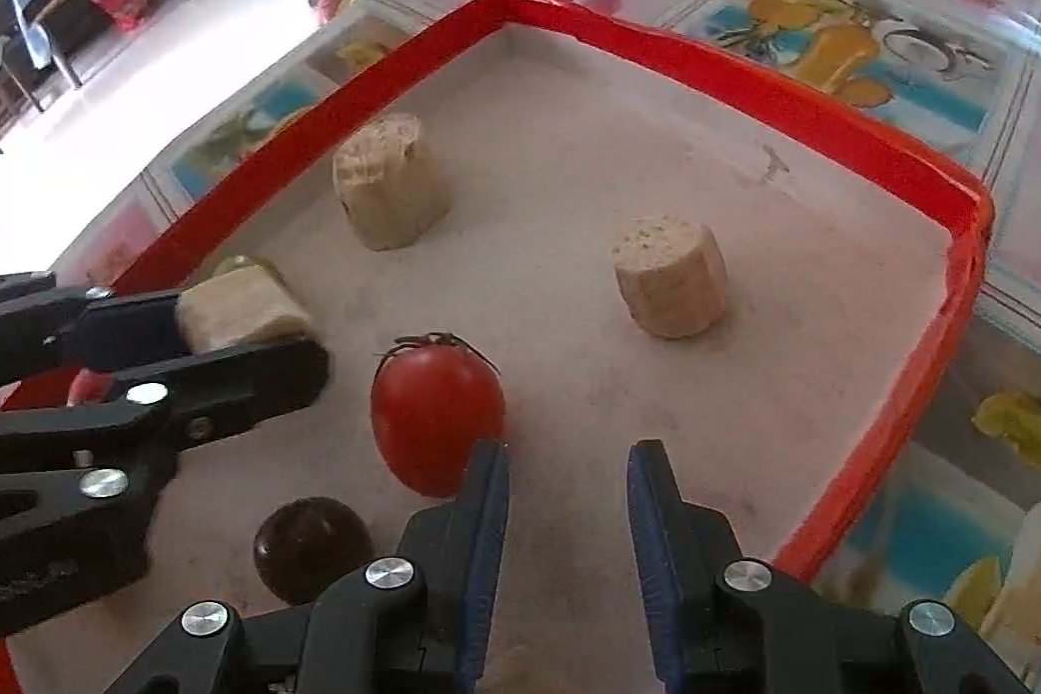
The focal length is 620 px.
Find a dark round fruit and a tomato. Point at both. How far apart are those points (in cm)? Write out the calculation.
Dark round fruit: at (312, 547), depth ≈ 11.4 cm
Tomato: at (437, 417), depth ≈ 12.4 cm
Offset in the image plane ≈ 3.8 cm
Depth offset = 12.4 - 11.4 = 1.0 cm
Straight-line distance = sqrt(offset in the image plane^2 + depth offset^2) = sqrt(3.8^2 + 1.0^2) = 3.9 cm
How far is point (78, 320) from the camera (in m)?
0.12
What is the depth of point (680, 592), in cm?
7.2
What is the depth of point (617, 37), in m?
0.20
